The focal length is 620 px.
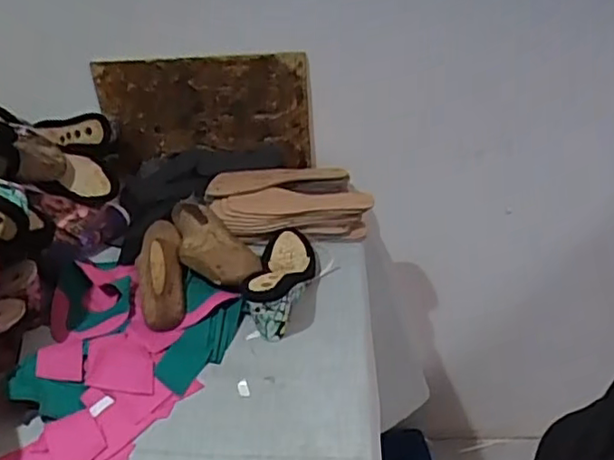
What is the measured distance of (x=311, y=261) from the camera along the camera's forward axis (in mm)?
919

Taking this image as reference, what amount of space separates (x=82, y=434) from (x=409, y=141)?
2.554 feet

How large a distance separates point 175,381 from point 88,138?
0.433m

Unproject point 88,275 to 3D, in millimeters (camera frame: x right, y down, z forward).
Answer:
(-312, 65, 887)

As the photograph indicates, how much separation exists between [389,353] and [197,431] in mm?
683

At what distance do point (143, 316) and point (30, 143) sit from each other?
0.294m

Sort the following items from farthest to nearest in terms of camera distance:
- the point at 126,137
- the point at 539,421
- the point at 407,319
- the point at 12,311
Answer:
the point at 539,421, the point at 407,319, the point at 126,137, the point at 12,311

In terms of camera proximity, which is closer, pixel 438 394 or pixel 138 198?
pixel 138 198

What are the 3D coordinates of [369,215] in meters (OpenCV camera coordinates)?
(0.097, -0.023, 0.968)

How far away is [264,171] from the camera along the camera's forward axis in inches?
40.67

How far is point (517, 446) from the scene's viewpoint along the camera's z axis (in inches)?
58.85

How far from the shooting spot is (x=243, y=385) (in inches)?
29.72

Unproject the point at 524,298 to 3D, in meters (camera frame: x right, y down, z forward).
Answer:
(0.498, 0.156, 1.424)

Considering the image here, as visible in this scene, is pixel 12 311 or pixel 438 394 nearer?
pixel 12 311

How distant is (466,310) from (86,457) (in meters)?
0.927

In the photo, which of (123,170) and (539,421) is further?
(539,421)

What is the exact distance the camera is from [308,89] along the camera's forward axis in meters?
0.922

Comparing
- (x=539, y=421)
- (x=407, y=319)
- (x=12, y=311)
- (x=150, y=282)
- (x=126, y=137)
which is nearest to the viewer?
(x=12, y=311)

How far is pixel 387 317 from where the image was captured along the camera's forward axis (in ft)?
4.287

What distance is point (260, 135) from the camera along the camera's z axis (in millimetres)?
1022

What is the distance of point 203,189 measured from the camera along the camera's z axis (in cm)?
109.3

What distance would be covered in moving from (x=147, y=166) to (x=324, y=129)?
307 mm

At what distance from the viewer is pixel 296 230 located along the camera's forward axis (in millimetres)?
960
